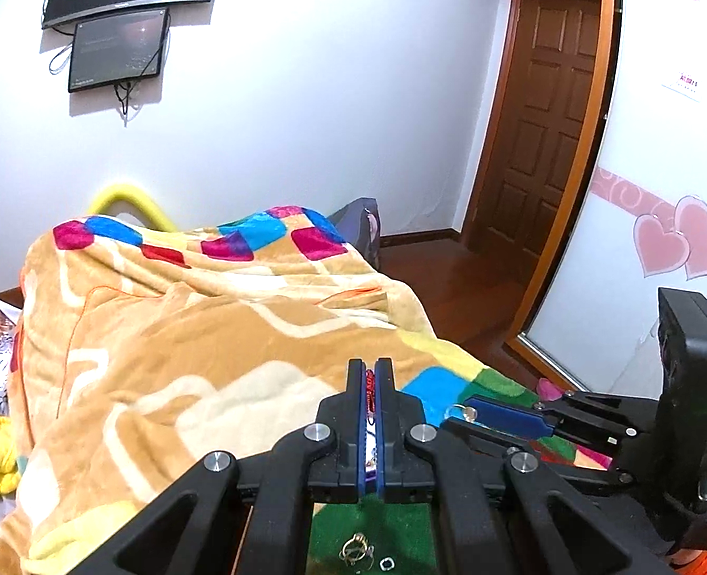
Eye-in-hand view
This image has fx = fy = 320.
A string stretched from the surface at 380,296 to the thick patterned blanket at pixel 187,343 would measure 36.3 cm.
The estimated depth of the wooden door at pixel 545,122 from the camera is 145.6 cm.
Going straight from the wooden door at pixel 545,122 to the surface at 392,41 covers 97.2 cm.
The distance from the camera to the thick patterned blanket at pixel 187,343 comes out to 34.0 cm.
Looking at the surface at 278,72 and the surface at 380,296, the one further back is the surface at 278,72.
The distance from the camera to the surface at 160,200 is 118.4 cm.
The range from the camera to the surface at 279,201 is 150.7 cm.
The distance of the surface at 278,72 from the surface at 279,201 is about 61.7 cm.
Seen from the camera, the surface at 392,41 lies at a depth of 128.8 cm.
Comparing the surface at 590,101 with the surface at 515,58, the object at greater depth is the surface at 515,58.
